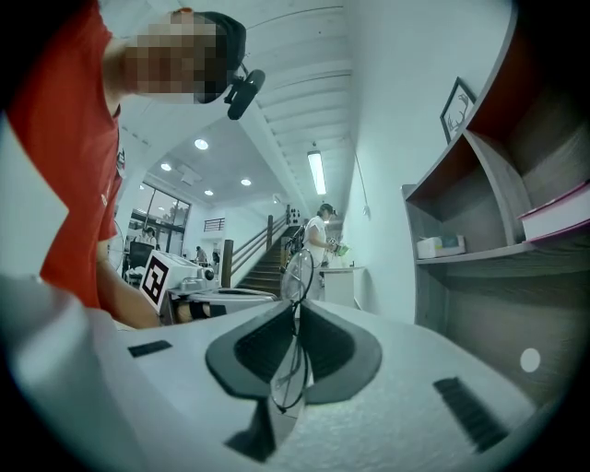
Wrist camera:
<question>The spot at <333, 269> from the spot at <370, 295>, distance? (in m) Tell me briefly.</question>
<answer>About 0.66m, straight-line.</answer>
<question>Which is the more faraway one, the spot at <370, 295> or the spot at <324, 161>? Tell me briefly.</question>
<answer>That would be the spot at <324, 161>.</answer>
<question>Tell which is farther away: the spot at <253, 284> or the spot at <333, 269>. Tell me briefly.</question>
<answer>The more distant is the spot at <253, 284>.</answer>
<question>At what distance from the camera does the spot at <285, 163> appear? (in m) Tell me briefly.</question>
<answer>Its depth is about 2.36m.</answer>
<question>Work out how far the spot at <264, 141> is from the spot at <324, 161>. (in m) Tell me briefly.</question>
<answer>Close to 1.23m.</answer>
<question>Estimate depth: the spot at <264, 141>. (in m) Tell me briefly.</question>
<answer>It's 1.70m away.</answer>
